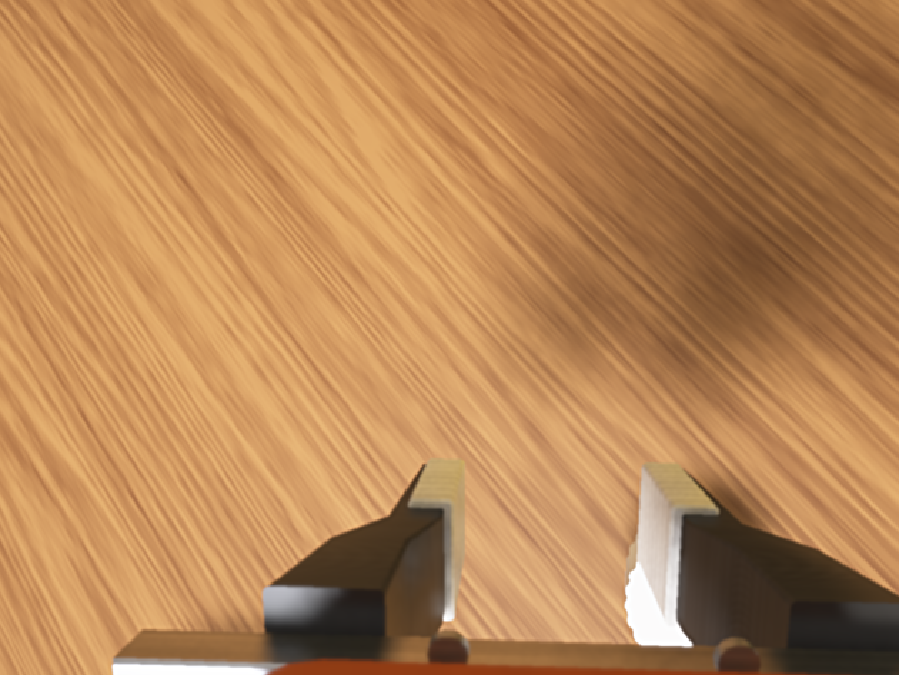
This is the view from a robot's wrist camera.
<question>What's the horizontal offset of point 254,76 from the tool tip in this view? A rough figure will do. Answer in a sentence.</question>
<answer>The off-center distance of point 254,76 from the gripper centerline is 13 centimetres left.</answer>
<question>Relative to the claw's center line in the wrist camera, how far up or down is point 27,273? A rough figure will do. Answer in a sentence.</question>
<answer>To line the gripper up with point 27,273 in its own frame, it must move 6 centimetres up.</answer>
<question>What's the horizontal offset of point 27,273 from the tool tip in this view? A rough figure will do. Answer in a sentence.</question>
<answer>The horizontal offset in the image from the tool tip to point 27,273 is 26 centimetres left.</answer>
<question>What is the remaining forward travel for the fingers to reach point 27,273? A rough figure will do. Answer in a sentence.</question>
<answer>Point 27,273 lies ahead of the gripper tips, along the gripper axis, by 14 centimetres.</answer>
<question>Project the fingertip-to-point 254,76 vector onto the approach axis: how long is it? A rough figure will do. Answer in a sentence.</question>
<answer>The approach depth from the fingertips to point 254,76 is about 13 centimetres.</answer>
